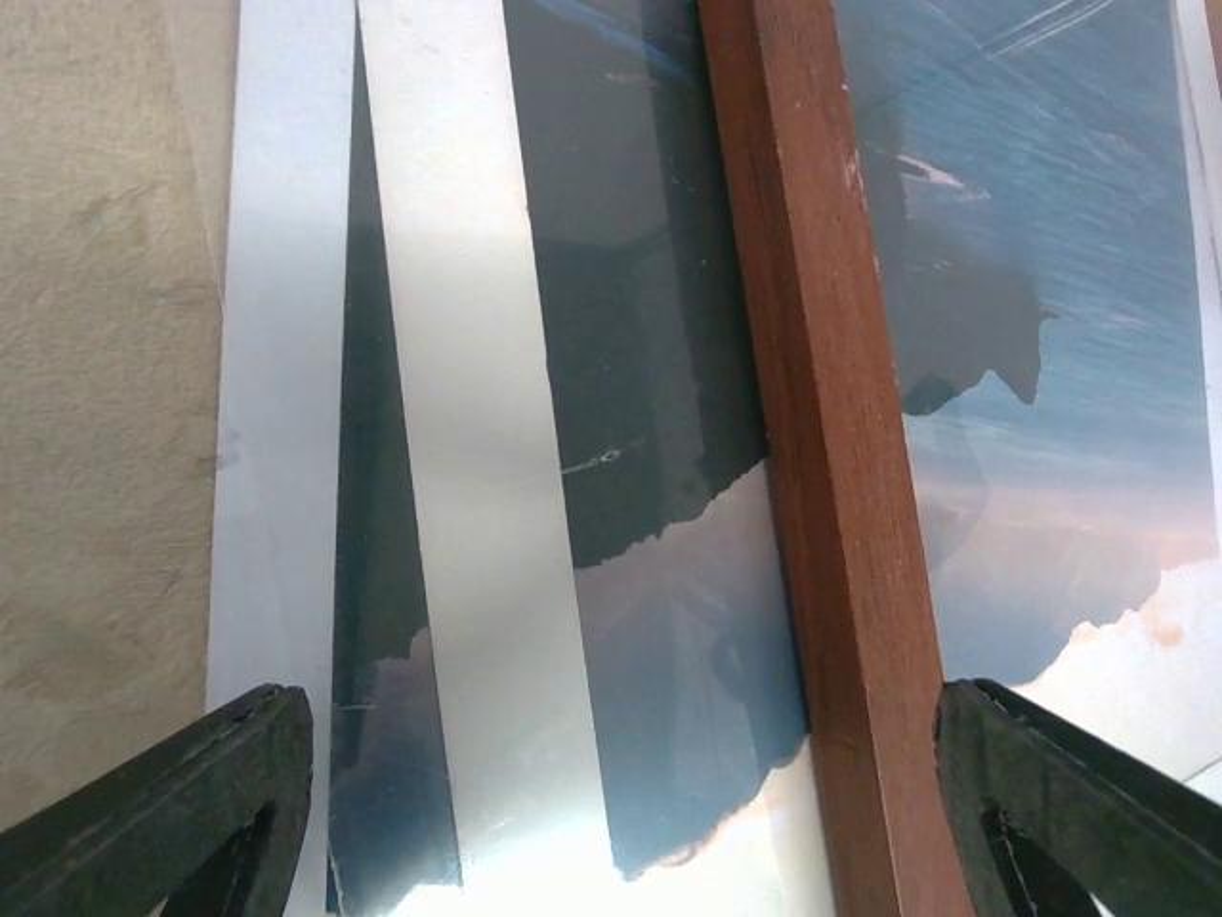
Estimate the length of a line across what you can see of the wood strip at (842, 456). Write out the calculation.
Physical span: about 2.5 cm
Edges: (774, 467), (904, 447)
Span in pixels = sqrt((904 - 774)^2 + (467 - 447)^2) = 132 px
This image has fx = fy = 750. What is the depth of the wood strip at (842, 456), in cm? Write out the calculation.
Depth = focal length * physical span / span in pixels = 750 * 2.5 / 132 = 14.2 cm
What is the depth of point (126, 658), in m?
0.093
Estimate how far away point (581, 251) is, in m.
0.131
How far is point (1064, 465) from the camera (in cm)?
19.7
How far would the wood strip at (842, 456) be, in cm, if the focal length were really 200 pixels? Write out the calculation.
Depth = focal length * physical span / span in pixels = 200 * 2.5 / 132 = 3.8 cm
